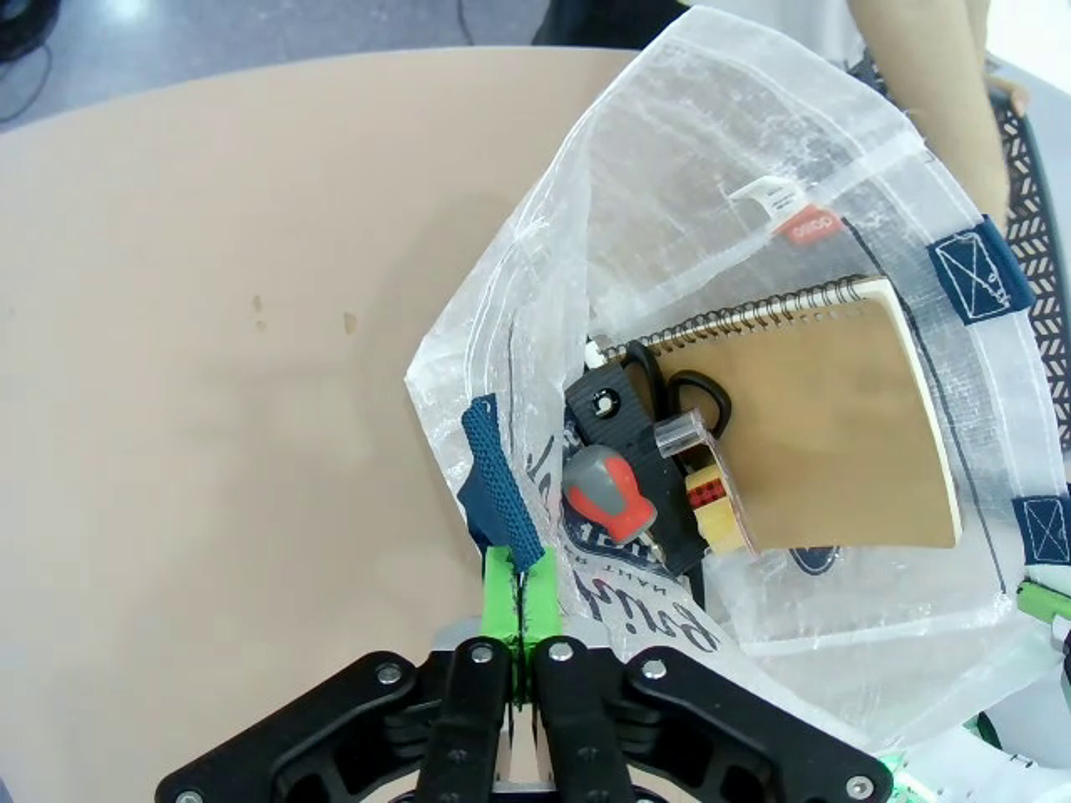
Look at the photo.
The span of the red-handled screwdriver at (x=599, y=489) from edge to edge is three centimetres.
Lengthwise, the red-handled screwdriver at (x=599, y=489) comes in at around five centimetres.
Depth comparison of the spiral notebook at (x=830, y=444) and the blue strap at (x=976, y=266): the farther is the spiral notebook.
In this image, the depth of the red-handled screwdriver at (x=599, y=489) is roughly twenty-five centimetres.
